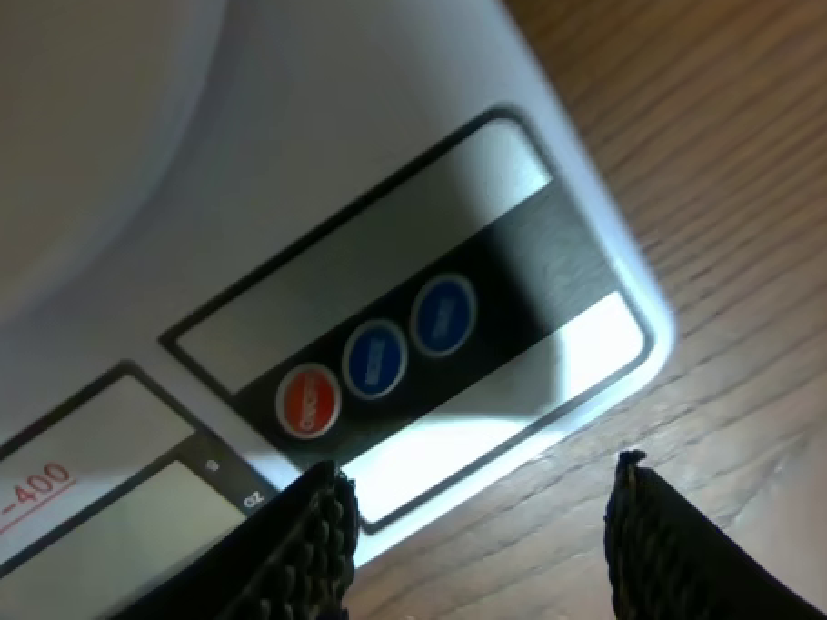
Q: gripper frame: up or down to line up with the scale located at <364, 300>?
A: up
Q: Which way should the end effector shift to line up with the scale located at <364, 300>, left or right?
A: left
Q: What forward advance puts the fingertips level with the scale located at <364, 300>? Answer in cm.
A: about 1.6 cm
